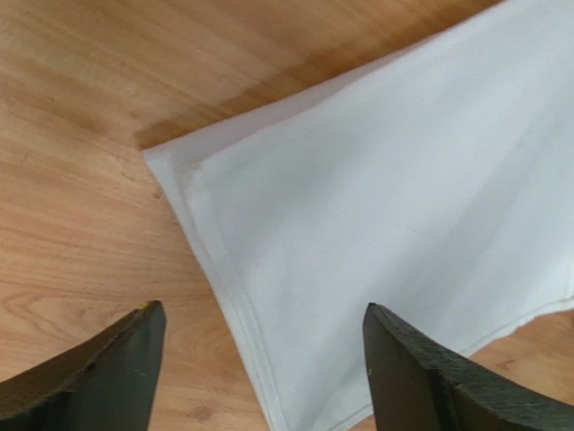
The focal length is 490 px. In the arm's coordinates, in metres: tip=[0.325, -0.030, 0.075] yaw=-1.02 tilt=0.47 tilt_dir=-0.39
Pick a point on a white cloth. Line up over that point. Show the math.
White cloth: pixel (396, 190)
Going straight down, the gripper lands at: (202, 208)
Offset right in the picture ≈ 0.100 m
Offset up in the picture ≈ -0.012 m, after correcting for the viewing angle (in raw pixels, the point is above the landing spot)
Picture right, in the arm's axes = (cos(yaw), sin(yaw)) = (cos(-1.02), sin(-1.02)) = (0.523, -0.852)
Picture up, in the arm's axes = (-sin(yaw), cos(yaw)) = (0.852, 0.523)
Move = offset right * picture right + offset up * picture up = 0.100 * (0.523, -0.852) + (-0.012) * (0.852, 0.523) = (0.042, -0.091) m
Target = tip + move = (0.325, -0.030) + (0.042, -0.091) = (0.367, -0.121) m
Distance to move = sqrt(0.042^2 + (-0.091)^2) = 0.100 m
Lined up already (within 0.02 m)? 0.100 >= 0.02, so no
